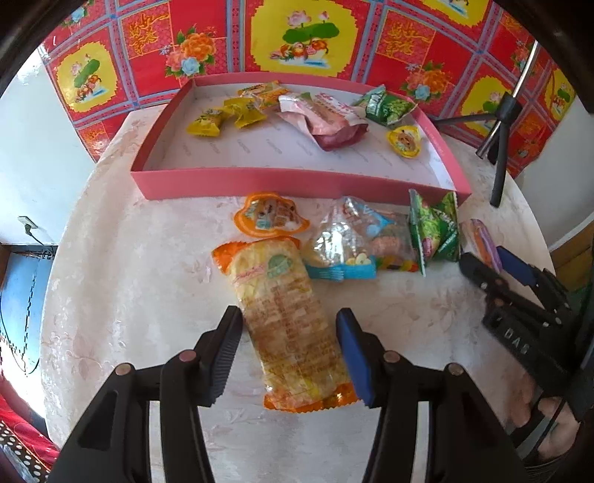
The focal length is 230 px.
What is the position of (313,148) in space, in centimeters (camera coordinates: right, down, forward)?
(2.3, -9.3, 18.7)

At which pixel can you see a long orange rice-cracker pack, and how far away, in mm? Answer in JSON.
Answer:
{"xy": [282, 308], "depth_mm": 108}

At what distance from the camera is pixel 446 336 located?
127 mm

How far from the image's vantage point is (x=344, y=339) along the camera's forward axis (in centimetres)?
9.6

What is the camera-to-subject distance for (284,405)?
89 millimetres

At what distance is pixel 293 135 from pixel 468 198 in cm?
20.7

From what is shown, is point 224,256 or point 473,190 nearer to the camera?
point 224,256

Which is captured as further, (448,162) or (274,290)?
(448,162)

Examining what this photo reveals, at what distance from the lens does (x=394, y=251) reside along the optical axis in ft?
0.43

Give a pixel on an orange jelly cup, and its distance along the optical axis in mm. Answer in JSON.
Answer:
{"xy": [271, 216], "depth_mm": 134}

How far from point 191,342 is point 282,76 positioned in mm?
278

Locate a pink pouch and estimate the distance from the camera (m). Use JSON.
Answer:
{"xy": [327, 119], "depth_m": 0.162}

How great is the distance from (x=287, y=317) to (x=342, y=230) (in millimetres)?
55

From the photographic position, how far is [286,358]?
0.10 meters

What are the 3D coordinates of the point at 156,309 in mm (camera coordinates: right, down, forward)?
(-81, 35, 121)

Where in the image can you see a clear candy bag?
[356, 242]

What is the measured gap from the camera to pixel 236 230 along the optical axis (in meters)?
0.15

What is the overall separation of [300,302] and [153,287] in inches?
3.68

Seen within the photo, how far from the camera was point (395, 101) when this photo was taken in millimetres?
199

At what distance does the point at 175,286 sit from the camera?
0.13m

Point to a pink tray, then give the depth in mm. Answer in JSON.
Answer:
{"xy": [238, 180], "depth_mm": 141}

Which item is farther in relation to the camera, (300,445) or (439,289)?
(439,289)
